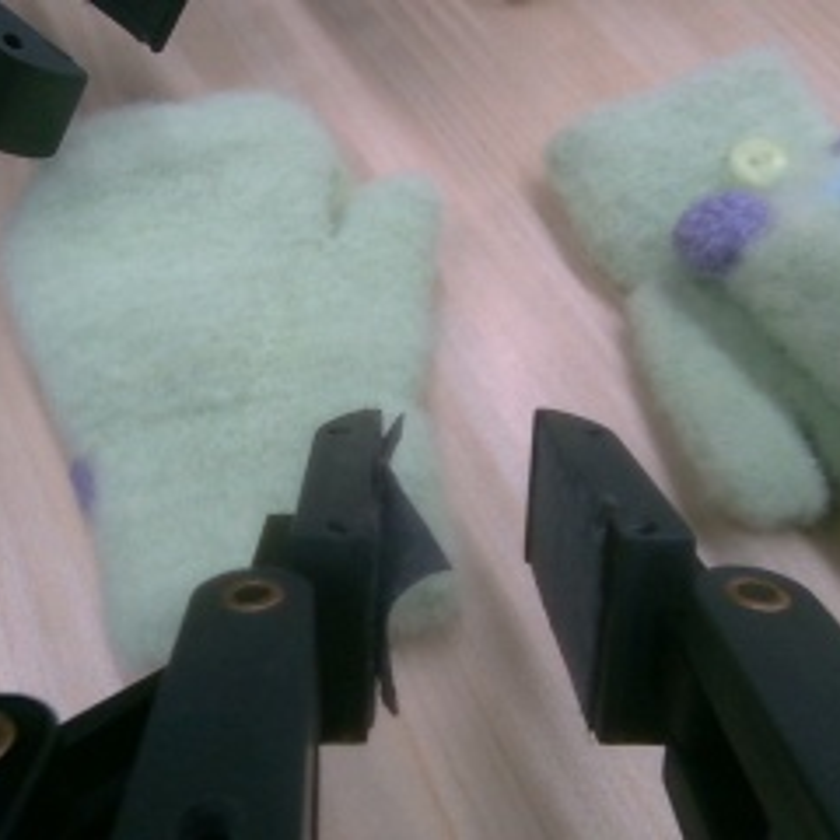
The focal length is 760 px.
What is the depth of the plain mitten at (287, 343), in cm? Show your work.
True size ≈ 7.5 cm
Edges: (50, 414), (436, 300)
Size in pixels = √((436 - 50)² + (414 - 300)²) = 402 px
Distance from the camera = focal length · true size / size in pixels = 760 · 7.5 / 402 = 14.2 cm
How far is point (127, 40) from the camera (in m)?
0.202
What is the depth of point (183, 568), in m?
0.113
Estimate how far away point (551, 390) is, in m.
0.147
